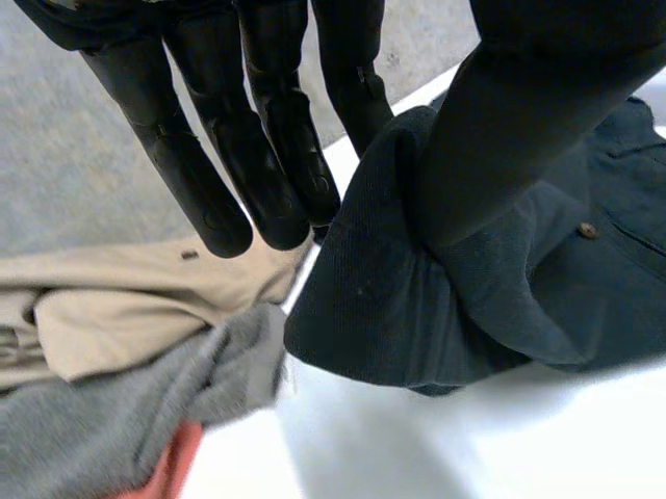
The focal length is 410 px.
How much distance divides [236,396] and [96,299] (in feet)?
0.485

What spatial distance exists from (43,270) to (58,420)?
0.125 meters

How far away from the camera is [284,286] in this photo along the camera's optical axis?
1.313ft

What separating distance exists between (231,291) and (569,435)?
27.3 cm

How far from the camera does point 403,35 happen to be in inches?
28.27

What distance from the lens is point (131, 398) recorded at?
0.992 feet

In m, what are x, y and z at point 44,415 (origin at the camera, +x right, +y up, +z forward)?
(-0.212, -0.119, 0.296)

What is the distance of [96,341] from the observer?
0.320 m

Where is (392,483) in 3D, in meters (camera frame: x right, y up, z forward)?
(0.033, -0.132, 0.231)

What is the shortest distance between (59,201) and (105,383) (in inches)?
15.81

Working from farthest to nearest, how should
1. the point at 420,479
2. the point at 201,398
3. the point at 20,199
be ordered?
the point at 20,199 > the point at 201,398 > the point at 420,479

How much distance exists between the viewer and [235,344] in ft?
1.137

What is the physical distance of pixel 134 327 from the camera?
0.339m

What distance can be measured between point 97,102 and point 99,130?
38mm

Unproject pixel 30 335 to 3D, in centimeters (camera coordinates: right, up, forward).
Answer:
(-24.9, -6.8, 33.2)

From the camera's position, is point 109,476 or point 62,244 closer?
point 109,476

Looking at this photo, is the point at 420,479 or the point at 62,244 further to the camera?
the point at 62,244

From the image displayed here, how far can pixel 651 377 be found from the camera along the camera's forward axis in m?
0.209

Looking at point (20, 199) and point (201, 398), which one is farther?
point (20, 199)

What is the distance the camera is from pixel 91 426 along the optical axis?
0.962ft

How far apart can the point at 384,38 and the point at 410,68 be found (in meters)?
0.074

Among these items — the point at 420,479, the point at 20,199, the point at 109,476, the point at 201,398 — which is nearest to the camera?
the point at 420,479

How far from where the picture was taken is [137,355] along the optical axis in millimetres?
328
